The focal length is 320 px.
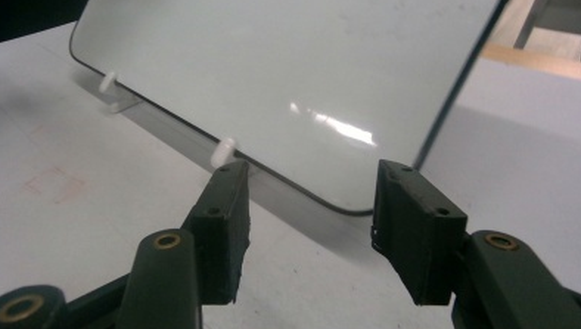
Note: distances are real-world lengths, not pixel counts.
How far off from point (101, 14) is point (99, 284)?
0.964ft

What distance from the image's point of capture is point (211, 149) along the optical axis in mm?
270

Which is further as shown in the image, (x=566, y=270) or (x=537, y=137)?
(x=537, y=137)

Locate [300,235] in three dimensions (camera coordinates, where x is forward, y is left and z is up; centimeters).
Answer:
(20.4, -0.6, -4.5)

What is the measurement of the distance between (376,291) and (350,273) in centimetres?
1.7

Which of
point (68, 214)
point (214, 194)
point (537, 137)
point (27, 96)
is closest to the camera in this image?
point (214, 194)

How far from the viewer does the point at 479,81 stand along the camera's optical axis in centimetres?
33.3

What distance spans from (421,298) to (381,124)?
0.379 ft

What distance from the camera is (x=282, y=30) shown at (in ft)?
0.726

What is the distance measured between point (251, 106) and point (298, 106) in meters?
0.036

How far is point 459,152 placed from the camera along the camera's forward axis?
0.254m

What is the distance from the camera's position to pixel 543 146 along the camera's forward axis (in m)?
0.255

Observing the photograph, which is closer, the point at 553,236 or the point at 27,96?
the point at 553,236

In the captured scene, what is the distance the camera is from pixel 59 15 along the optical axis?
1.780ft

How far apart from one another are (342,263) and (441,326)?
2.28 inches

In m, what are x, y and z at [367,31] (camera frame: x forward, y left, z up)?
(0.192, -0.046, 0.079)

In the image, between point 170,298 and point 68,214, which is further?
point 68,214

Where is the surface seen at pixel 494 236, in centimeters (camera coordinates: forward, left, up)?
(7.1, -4.5, -1.6)

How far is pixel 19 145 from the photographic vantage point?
0.931 feet

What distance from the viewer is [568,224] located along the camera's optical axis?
0.662ft

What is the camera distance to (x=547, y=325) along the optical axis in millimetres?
50

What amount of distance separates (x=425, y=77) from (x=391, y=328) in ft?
0.430

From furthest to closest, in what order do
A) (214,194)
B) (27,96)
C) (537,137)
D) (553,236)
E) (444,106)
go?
1. (27,96)
2. (537,137)
3. (553,236)
4. (444,106)
5. (214,194)
